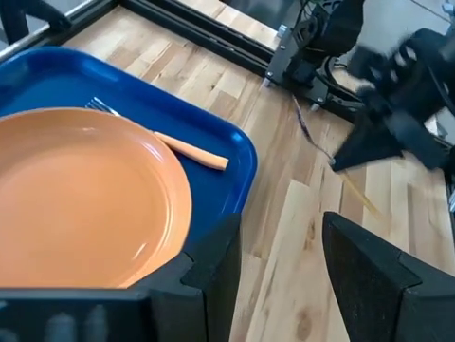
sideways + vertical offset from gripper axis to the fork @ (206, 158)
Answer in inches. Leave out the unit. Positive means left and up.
+3.4, -2.8

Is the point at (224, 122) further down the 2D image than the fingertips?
no

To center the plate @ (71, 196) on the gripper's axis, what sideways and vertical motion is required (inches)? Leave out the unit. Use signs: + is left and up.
+8.8, -3.4

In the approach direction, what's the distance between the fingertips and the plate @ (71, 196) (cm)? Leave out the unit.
22.2

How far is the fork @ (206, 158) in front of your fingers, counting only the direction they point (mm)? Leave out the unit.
321

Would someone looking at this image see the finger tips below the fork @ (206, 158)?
yes

